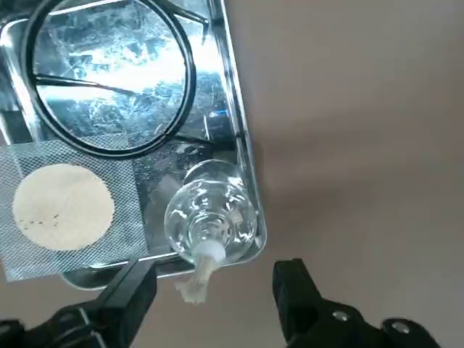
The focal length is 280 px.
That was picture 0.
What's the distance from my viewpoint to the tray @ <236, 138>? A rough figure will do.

26 cm

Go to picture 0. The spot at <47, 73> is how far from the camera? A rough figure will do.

24 cm

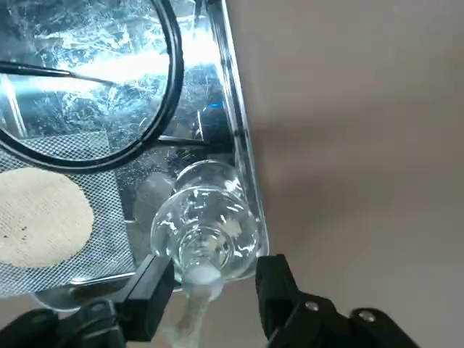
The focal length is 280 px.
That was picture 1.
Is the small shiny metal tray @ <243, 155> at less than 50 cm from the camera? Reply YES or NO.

YES

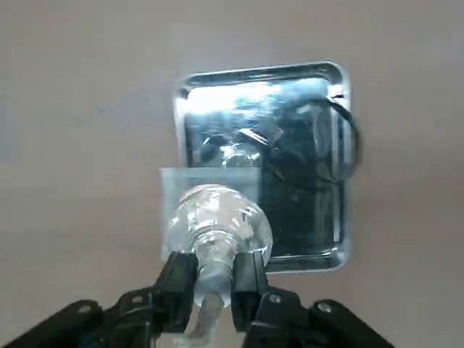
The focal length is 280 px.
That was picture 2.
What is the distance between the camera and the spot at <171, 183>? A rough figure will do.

35 cm

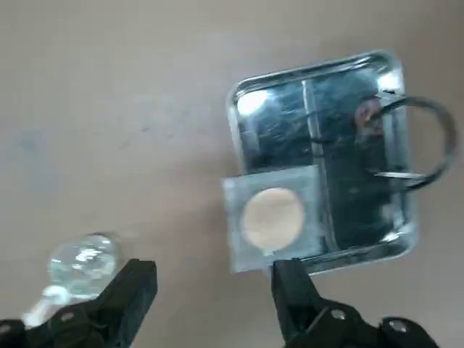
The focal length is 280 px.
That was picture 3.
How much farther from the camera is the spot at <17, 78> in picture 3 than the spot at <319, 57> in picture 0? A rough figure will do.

10 cm

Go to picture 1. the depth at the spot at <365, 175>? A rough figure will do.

24 cm

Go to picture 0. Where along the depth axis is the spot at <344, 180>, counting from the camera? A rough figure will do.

27 cm

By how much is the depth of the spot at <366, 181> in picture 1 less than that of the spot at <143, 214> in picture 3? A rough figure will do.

14 cm

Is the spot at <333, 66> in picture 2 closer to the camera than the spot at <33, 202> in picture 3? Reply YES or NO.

YES

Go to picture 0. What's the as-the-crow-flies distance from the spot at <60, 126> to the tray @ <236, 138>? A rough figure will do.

16 cm

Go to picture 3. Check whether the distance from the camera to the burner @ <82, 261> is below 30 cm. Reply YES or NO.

NO

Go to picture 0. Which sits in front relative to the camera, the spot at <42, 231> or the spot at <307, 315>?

the spot at <307, 315>

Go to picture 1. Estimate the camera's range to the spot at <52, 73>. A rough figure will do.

21 cm

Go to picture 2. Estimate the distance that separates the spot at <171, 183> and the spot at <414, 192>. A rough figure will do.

31 cm

